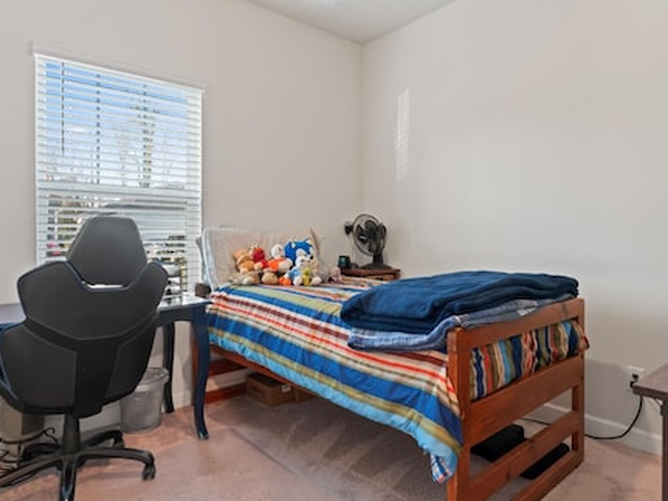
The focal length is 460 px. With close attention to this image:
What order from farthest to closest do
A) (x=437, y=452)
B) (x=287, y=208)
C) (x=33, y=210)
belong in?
(x=287, y=208)
(x=33, y=210)
(x=437, y=452)

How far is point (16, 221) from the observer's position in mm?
2477

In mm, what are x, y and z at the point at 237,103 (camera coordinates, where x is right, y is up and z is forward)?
(-672, 1044, 3254)

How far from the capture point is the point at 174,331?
293cm

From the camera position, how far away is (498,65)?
9.48ft

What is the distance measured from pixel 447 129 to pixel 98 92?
2238 mm

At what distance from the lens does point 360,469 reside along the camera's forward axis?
218 centimetres

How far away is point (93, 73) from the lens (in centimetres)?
269

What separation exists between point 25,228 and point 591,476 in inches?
119

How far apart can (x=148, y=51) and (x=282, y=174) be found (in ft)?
3.90

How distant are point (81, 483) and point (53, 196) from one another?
57.3 inches

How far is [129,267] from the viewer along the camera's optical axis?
251 cm

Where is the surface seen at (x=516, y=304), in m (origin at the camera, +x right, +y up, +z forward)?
(0.69, -0.20, 1.71)

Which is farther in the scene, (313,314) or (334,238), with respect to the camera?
(334,238)

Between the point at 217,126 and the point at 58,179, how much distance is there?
103 cm

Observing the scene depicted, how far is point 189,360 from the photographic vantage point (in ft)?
10.1

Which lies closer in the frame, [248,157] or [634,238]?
[634,238]

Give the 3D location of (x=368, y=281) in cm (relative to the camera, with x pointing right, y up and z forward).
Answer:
(24, -20, 311)

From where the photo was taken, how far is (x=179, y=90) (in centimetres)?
300

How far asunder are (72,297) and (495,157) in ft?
8.05

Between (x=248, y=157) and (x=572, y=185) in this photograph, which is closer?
(x=572, y=185)

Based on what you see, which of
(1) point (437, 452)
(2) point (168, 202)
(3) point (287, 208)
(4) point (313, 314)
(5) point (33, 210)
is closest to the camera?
(1) point (437, 452)

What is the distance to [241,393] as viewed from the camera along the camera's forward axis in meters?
3.18
